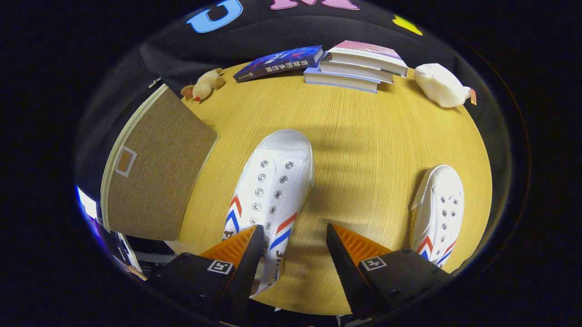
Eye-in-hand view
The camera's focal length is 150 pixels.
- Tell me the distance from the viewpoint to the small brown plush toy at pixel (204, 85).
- Around 371 mm
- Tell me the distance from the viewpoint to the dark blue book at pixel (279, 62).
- Around 286 mm
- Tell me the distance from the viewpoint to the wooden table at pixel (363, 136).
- Around 204 mm
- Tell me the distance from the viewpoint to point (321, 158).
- Around 203 mm
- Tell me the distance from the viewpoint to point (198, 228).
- Around 193 mm
